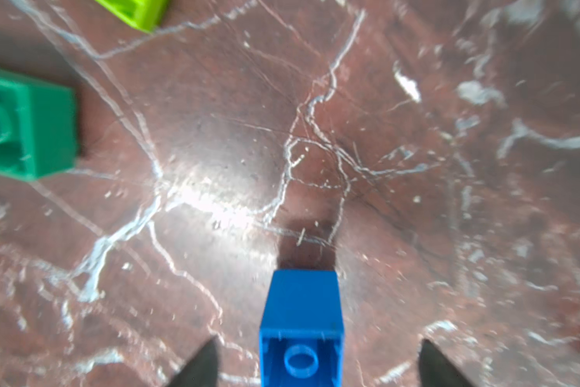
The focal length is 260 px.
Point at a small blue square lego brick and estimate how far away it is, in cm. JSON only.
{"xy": [302, 333], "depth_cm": 9.7}
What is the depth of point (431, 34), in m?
0.103
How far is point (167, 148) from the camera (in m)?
0.117
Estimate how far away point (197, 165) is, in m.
0.119
